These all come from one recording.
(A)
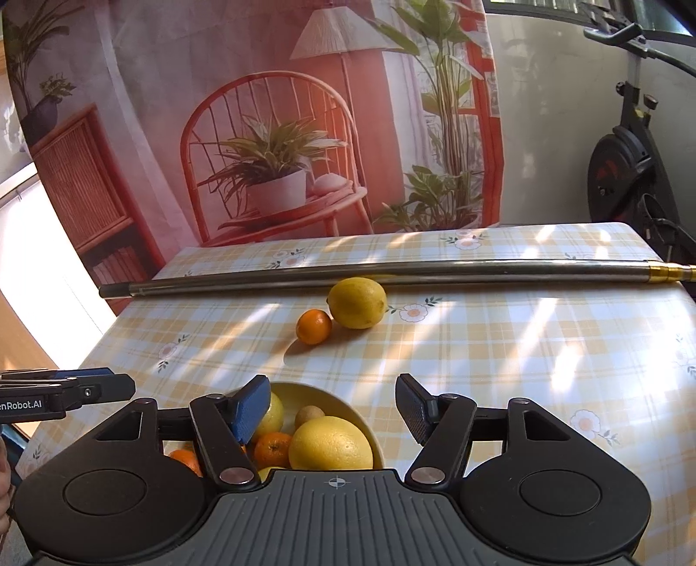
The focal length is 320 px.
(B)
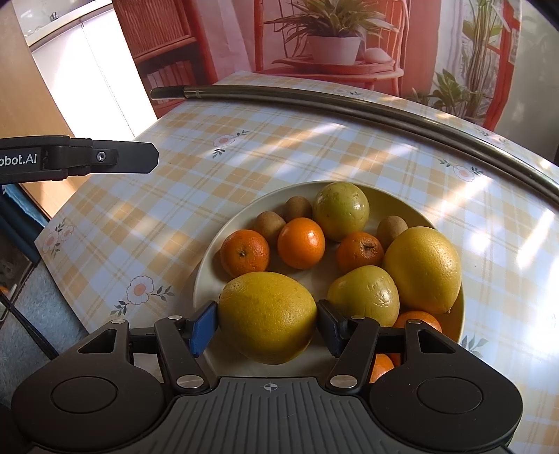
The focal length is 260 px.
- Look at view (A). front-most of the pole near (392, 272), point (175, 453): point (175, 453)
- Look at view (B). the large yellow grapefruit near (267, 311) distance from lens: 0.12 m
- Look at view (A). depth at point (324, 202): 0.78 m
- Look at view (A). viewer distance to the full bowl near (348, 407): 0.25 m
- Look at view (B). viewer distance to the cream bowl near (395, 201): 0.20 m
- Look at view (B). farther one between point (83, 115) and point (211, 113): point (83, 115)
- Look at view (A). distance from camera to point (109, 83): 0.44 m
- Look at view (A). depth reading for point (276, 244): 0.59 m
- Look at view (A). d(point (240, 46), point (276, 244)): 0.45 m
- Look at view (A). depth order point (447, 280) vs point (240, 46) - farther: point (240, 46)
